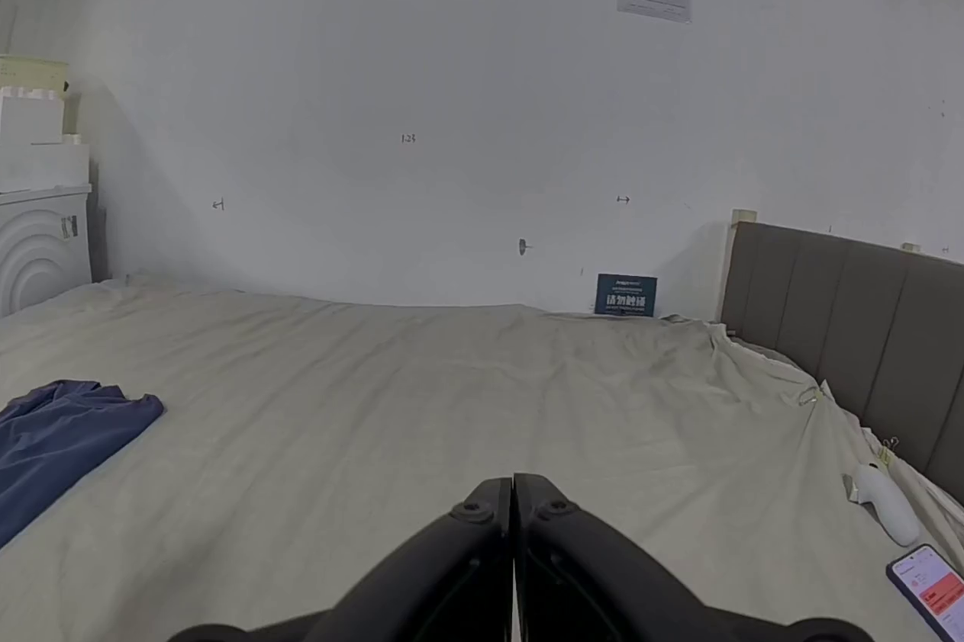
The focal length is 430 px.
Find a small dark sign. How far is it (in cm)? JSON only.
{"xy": [620, 293], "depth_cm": 122.8}
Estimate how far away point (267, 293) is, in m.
1.214
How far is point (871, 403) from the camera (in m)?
0.513
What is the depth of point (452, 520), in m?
0.082
